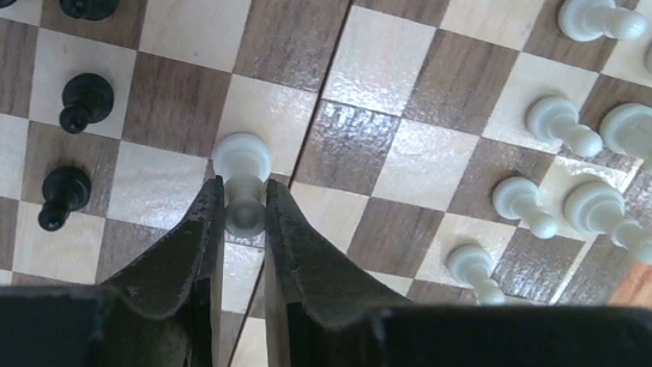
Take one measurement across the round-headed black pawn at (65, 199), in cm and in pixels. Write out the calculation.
Actual size ~ 1.3 cm
Edges: (44, 197), (87, 202)
Size in the image = sqrt((87 - 44)**2 + (202 - 197)**2) = 43 px
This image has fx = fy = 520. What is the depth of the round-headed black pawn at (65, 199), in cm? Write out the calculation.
Depth = focal length * actual size / size in the image = 520 * 1.3 / 43 = 15.7 cm
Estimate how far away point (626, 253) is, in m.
0.199
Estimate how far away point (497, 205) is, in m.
0.182
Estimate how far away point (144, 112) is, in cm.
16.6
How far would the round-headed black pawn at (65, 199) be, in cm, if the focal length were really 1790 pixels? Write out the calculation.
Depth = focal length * actual size / size in the image = 1790 * 1.3 / 43 = 54.1 cm
